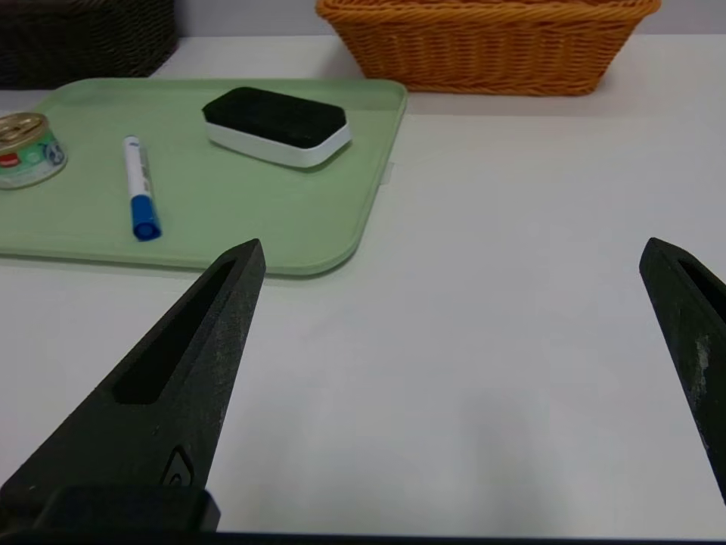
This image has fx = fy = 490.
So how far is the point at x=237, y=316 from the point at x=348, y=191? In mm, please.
274 millimetres
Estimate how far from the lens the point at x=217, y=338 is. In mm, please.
93 millimetres
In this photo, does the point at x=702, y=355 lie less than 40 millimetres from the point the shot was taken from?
Nope
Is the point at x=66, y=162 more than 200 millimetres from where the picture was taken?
Yep
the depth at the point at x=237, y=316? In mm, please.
106 millimetres
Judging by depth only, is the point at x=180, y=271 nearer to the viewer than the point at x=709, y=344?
Nope
